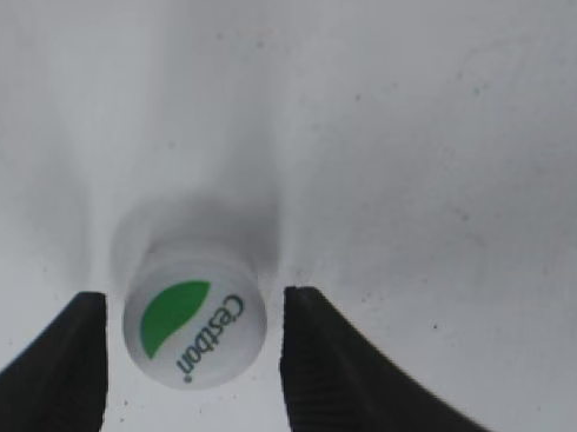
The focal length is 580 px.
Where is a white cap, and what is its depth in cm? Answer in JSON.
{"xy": [194, 317], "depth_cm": 11.5}
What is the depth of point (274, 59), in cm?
10.9
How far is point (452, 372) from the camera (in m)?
0.134
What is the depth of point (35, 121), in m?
0.112
